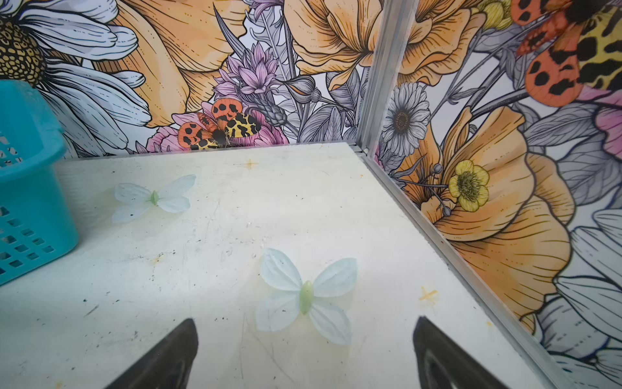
Operator: what depth is the point at (238, 61) at
Tell me briefly.
Robot: Roughly 359 mm from the viewpoint.
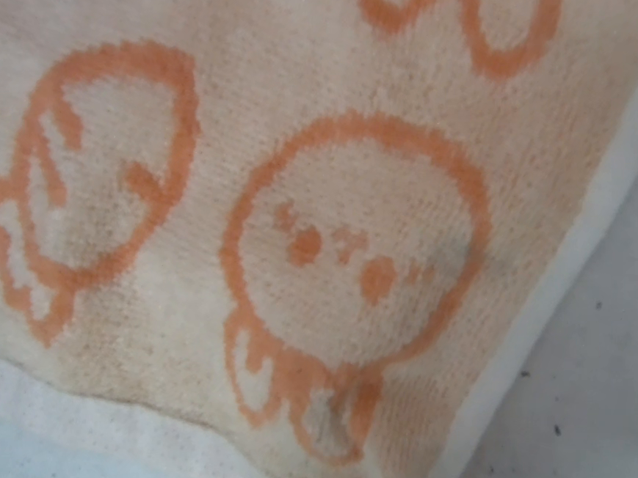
Operator: what depth is the point at (592, 416) at
Tell me briefly.
Robot: Roughly 92 mm from the viewpoint.
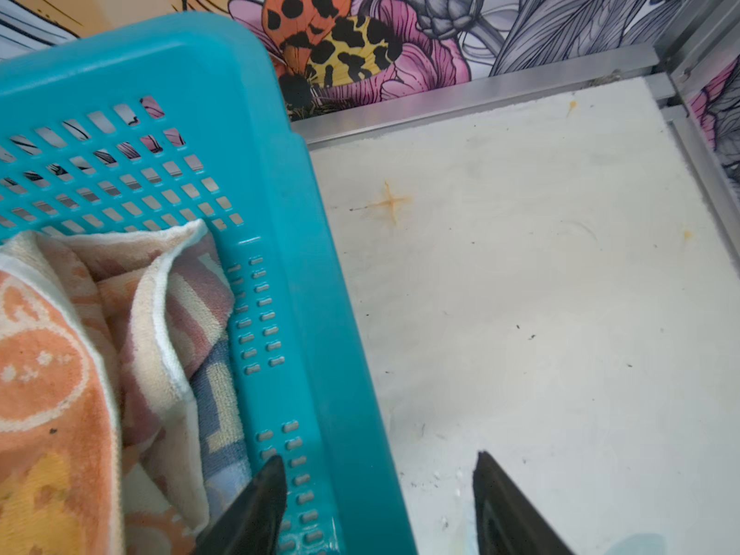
Operator: what depth is the point at (597, 240) at
Tell me briefly.
Robot: Roughly 197 mm from the viewpoint.
